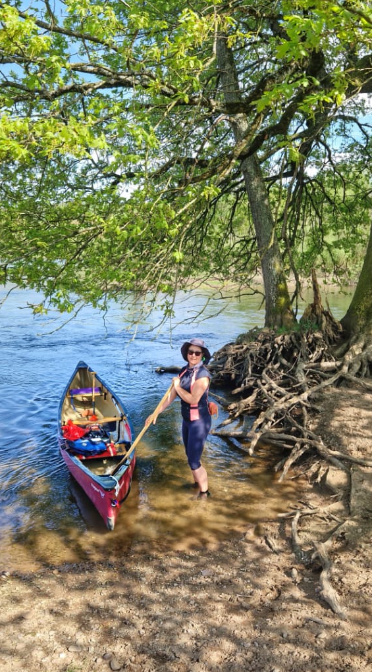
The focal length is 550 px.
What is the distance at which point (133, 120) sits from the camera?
6.17 meters

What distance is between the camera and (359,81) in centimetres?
731

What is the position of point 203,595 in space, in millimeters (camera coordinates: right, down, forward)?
(162, 2200, 5072)

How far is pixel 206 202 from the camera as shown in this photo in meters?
8.63

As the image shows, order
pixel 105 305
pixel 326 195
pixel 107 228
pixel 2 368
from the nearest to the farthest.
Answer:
pixel 107 228
pixel 105 305
pixel 326 195
pixel 2 368

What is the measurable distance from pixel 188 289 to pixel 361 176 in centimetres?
696

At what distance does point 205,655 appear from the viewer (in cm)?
428

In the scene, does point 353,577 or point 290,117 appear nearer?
point 353,577

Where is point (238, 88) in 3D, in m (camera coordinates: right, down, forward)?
(0.96, -4.64, 9.85)

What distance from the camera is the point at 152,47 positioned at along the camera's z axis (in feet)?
18.9

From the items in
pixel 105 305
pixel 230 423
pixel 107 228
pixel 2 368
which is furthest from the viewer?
pixel 2 368

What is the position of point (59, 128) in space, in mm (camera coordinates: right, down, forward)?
(-1158, -1905, 4968)

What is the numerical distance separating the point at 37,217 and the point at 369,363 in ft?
18.8

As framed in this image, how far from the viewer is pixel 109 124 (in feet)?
18.0

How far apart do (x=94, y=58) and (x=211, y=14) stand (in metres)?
1.54

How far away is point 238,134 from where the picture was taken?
1001 centimetres

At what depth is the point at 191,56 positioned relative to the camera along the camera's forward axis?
244 inches

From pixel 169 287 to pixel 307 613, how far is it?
4.46 meters

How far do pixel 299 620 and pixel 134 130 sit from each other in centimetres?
454

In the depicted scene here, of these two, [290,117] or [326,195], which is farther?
[326,195]

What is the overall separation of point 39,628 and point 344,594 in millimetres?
2446

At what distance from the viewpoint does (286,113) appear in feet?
27.7

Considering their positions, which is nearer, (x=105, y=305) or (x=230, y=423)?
(x=105, y=305)
